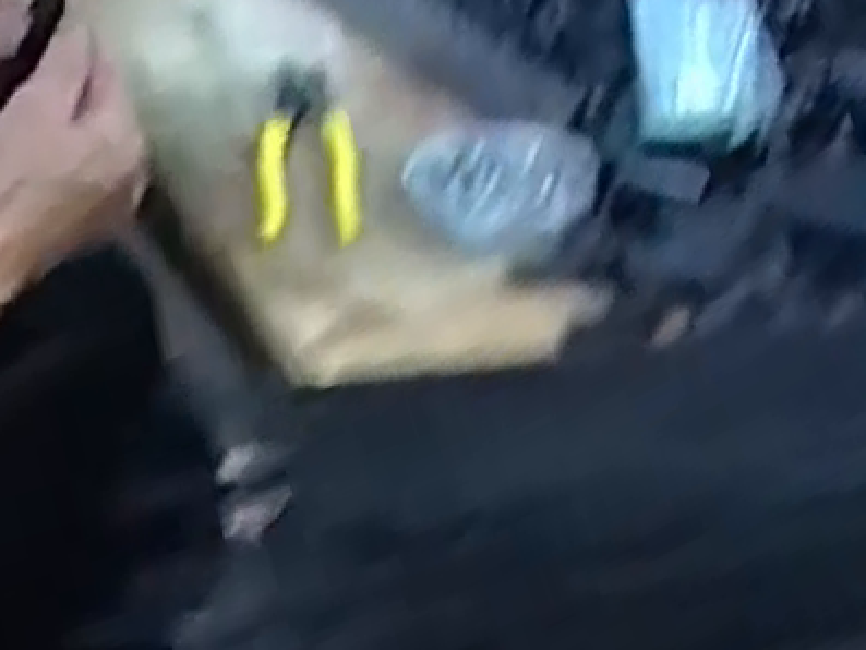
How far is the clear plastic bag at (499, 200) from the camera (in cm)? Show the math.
Edges: (400, 183), (599, 183)
Physical span ≈ 9.3 cm
Apparent span = 599 − 400 = 199 px
Focal length ≈ 1570 px
Depth = focal length × physical span ÷ apparent span = 1570 × 9.3 ÷ 199 = 73.4 cm
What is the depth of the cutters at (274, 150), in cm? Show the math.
Edges: (325, 73), (334, 236)
Physical span ≈ 8.0 cm
Apparent span = √((334 − 325)² + (236 − 73)²) = 163 px
Depth = focal length × physical span ÷ apparent span = 1570 × 8.0 ÷ 163 = 77.1 cm
